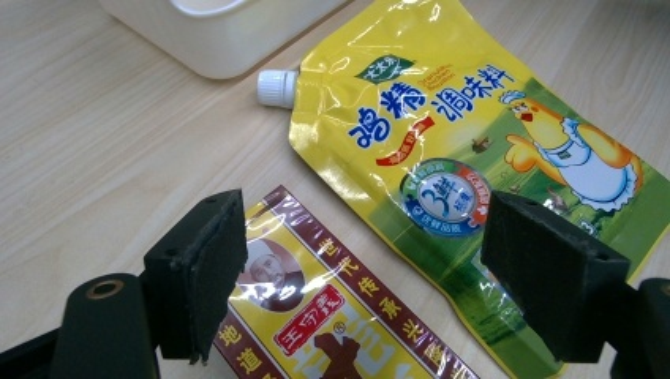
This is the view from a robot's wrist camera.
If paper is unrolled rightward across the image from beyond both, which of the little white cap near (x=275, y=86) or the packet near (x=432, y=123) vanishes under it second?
the packet
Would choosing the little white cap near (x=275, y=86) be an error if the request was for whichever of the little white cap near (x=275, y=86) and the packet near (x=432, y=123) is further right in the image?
yes
